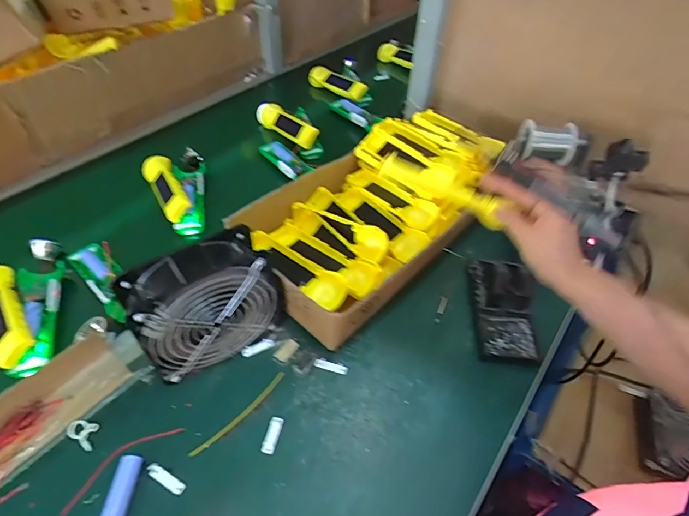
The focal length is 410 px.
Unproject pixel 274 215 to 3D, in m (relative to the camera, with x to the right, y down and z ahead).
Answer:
(-0.105, -0.064, 0.606)

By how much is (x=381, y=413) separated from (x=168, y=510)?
0.231m

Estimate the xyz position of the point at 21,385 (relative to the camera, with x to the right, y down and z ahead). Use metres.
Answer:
(-0.341, 0.134, 0.428)

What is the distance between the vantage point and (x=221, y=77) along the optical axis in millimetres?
1009

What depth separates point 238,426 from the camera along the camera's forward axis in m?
0.443

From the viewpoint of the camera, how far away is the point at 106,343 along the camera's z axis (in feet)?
1.598

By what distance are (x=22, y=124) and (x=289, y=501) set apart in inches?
29.36

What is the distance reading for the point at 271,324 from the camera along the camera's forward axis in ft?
1.676

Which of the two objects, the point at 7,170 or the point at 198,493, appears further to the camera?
the point at 7,170

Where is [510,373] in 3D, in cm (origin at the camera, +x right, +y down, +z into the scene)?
(20.7, 14.5, 50.7)

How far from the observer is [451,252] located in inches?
25.07

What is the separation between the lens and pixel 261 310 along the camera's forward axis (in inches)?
18.46

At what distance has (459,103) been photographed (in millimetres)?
791

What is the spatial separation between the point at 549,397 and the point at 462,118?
0.551m

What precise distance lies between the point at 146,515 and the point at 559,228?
490 millimetres

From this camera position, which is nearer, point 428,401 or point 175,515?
point 175,515

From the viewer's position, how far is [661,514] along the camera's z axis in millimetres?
236

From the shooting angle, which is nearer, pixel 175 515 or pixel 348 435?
pixel 175 515

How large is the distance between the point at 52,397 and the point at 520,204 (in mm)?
552

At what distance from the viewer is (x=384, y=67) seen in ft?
3.941

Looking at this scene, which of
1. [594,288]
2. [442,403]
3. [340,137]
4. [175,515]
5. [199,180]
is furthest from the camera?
[340,137]

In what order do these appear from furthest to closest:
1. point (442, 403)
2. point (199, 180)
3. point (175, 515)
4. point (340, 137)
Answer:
point (340, 137) > point (199, 180) > point (442, 403) > point (175, 515)

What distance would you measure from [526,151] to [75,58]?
0.804m
